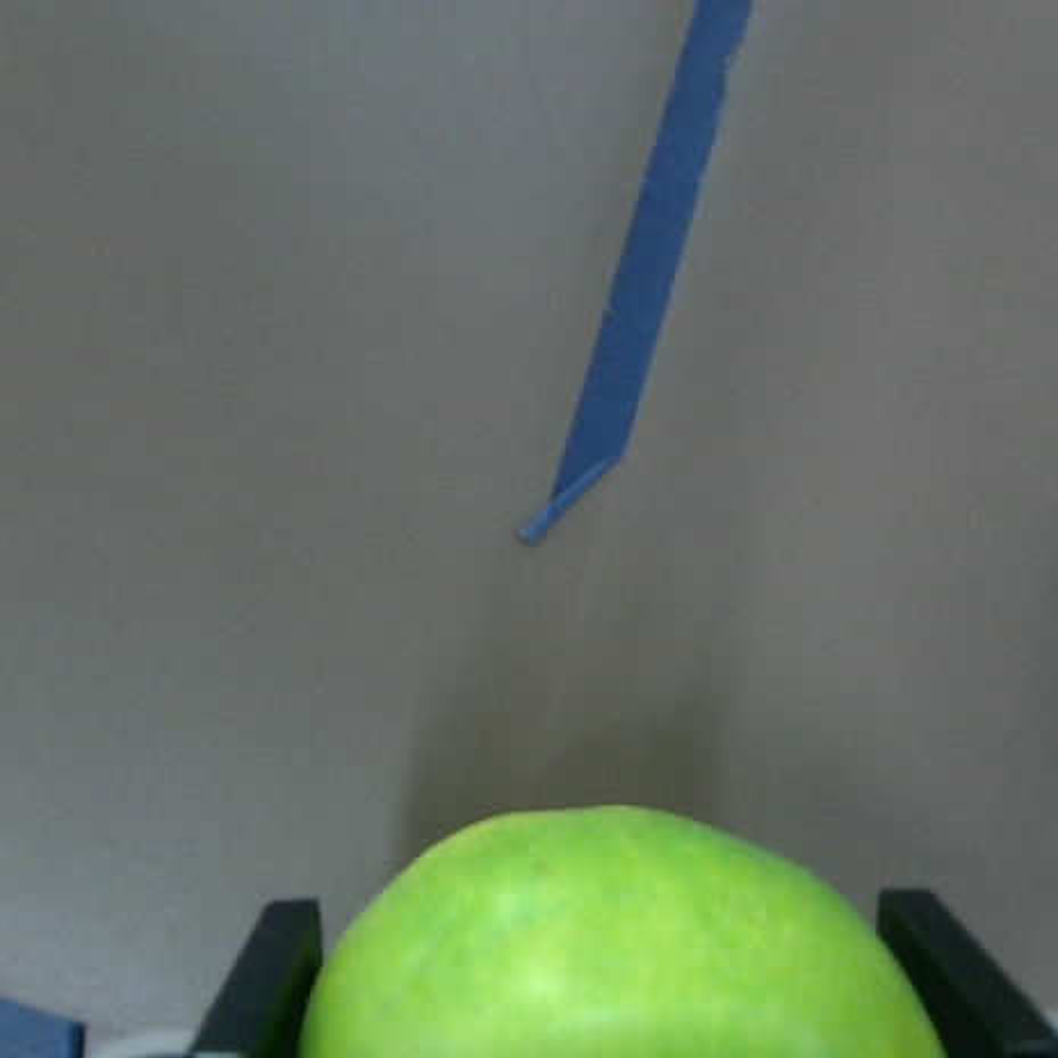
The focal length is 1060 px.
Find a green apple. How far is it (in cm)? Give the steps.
Pixel: (598, 947)
Endpoints: (336, 949), (885, 949)
Apparent span = 885 - 336 = 549 px
Physical span: about 7.2 cm
Distance from the camera = focal length * physical span / apparent span = 1060 * 7.2 / 549 = 13.9 cm
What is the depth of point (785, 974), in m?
0.125
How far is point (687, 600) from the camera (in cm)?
17.7
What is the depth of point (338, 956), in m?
0.142
